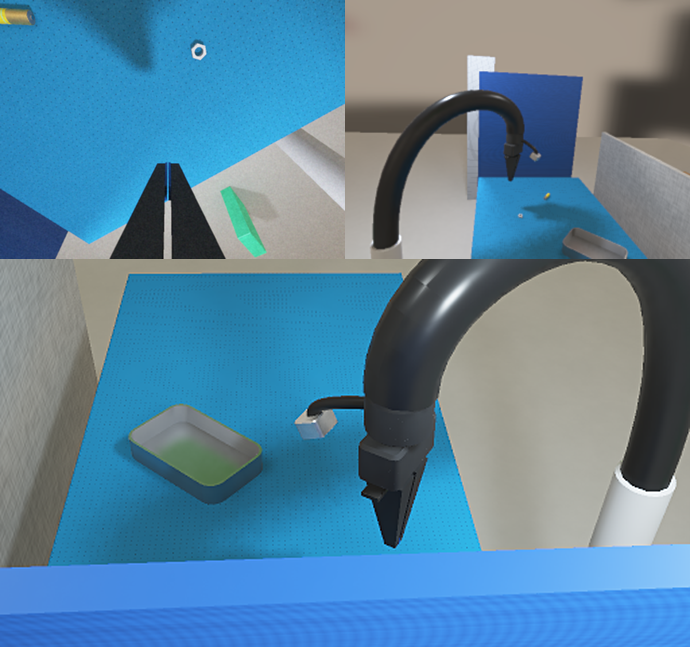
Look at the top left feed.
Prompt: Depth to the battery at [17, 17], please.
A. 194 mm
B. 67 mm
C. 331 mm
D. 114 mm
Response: A.

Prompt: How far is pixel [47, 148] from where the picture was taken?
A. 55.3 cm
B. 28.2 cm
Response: B.

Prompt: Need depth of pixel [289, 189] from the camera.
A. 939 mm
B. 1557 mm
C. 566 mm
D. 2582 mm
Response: B.

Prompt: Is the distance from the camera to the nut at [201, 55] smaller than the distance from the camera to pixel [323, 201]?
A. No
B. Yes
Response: B.

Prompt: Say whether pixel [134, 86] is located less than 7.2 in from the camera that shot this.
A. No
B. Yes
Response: A.

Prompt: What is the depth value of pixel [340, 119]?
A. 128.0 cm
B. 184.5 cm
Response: A.

